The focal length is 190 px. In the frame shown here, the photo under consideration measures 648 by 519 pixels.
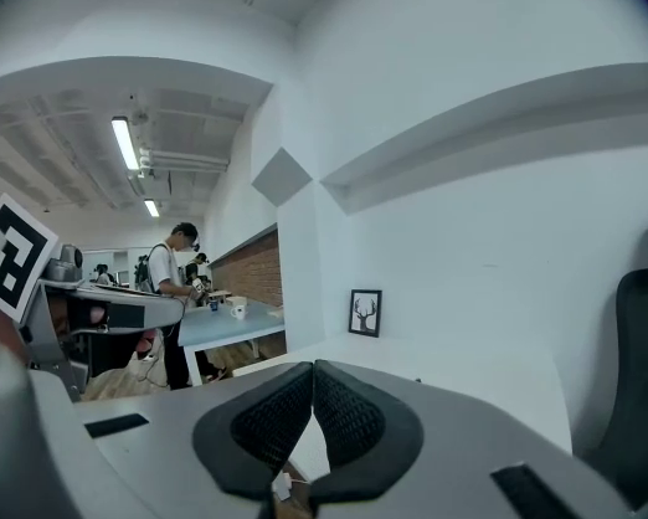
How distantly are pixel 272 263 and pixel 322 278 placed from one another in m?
0.990

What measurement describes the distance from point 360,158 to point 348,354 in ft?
2.442

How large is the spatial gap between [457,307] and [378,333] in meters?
0.344

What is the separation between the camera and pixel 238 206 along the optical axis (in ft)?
6.853

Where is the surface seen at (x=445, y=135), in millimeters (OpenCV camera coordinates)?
(416, -426, 522)

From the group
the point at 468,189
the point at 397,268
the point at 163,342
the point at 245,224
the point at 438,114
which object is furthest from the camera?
the point at 245,224

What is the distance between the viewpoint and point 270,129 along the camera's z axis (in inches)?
34.46

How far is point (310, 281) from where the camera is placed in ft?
2.910

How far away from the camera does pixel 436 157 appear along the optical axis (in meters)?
0.596

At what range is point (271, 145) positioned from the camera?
2.813 feet

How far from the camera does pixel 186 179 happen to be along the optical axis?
321.9cm

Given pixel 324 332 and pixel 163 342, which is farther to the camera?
pixel 163 342

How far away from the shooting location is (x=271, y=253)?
1721 mm

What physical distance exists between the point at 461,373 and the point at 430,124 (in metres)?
0.739

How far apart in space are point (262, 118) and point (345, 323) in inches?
49.81

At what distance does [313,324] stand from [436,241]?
649 mm

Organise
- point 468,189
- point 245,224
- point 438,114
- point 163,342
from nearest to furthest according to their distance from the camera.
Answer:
point 438,114, point 468,189, point 163,342, point 245,224

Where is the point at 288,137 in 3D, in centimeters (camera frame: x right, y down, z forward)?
(-16.2, -57.7, 79.3)

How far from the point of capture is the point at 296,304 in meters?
1.001

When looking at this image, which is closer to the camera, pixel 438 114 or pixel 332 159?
pixel 438 114

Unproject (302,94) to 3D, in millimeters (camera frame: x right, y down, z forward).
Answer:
(-114, -927, 867)

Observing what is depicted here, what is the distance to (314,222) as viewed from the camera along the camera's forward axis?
33.69 inches

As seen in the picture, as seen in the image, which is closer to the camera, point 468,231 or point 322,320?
point 468,231
